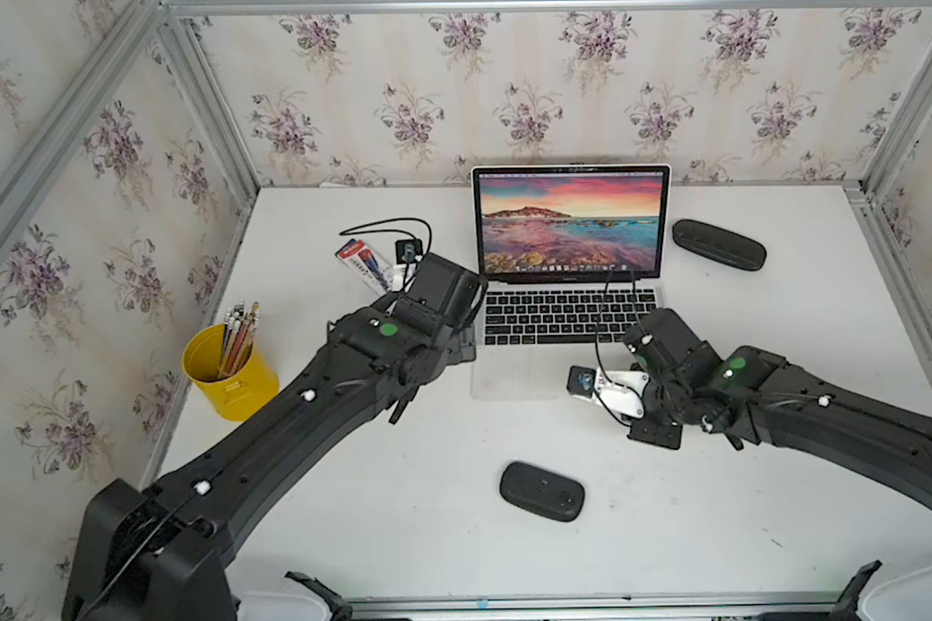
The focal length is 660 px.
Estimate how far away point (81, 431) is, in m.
0.820
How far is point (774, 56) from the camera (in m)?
1.081
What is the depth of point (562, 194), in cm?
100.7
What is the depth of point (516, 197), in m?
1.006
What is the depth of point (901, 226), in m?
1.221
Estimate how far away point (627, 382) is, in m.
0.763
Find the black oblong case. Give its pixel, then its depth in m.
(729, 247), 1.103 m
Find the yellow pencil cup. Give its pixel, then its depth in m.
(200, 353), 0.894 m
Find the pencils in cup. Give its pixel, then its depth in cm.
(243, 319), 83.7 cm
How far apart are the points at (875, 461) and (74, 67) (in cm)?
97.1
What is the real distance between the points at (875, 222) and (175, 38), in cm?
123.4
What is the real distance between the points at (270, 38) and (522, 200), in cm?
48.4
